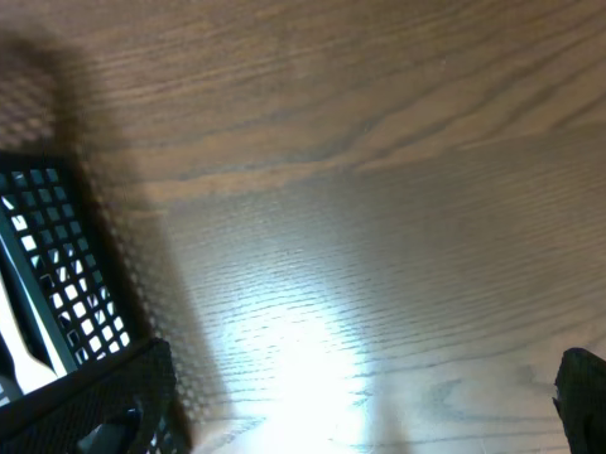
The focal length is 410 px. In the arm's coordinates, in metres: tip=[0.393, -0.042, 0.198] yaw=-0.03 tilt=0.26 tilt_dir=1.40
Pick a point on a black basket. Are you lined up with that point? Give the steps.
Black basket: pixel (24, 206)
Where the gripper would land: (351, 224)
Error right in the image ≈ -0.191 m
Error up in the image ≈ 0.019 m
Image right, in the arm's axes = (cos(yaw), sin(yaw)) = (cos(-0.03), sin(-0.03)) = (1.000, -0.030)
Image up, in the arm's axes = (-sin(yaw), cos(yaw)) = (0.030, 1.000)
Move = error right × image right + error up × image up = -0.191 × (1.000, -0.030) + 0.019 × (0.030, 1.000) = (-0.190, 0.025) m
Target = tip + move = (0.393, -0.042) + (-0.190, 0.025) = (0.203, -0.017) m
Length of the move = √((-0.190)² + 0.025²) = 0.192 m
Lined up (within 0.02 m)? 0.192 ≥ 0.02, so no
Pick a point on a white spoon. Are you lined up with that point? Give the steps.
White spoon: pixel (34, 373)
Where the gripper would land: (351, 224)
Error right in the image ≈ -0.241 m
Error up in the image ≈ -0.116 m
Image right, in the arm's axes = (cos(yaw), sin(yaw)) = (cos(-0.03), sin(-0.03)) = (1.000, -0.030)
Image up, in the arm's axes = (-sin(yaw), cos(yaw)) = (0.030, 1.000)
Move = error right × image right + error up × image up = -0.241 × (1.000, -0.030) + (-0.116) × (0.030, 1.000) = (-0.244, -0.109) m
Target = tip + move = (0.393, -0.042) + (-0.244, -0.109) = (0.149, -0.151) m
Length of the move = √((-0.244)² + (-0.109)²) = 0.267 m
Lined up (within 0.02 m)? 0.267 ≥ 0.02, so no
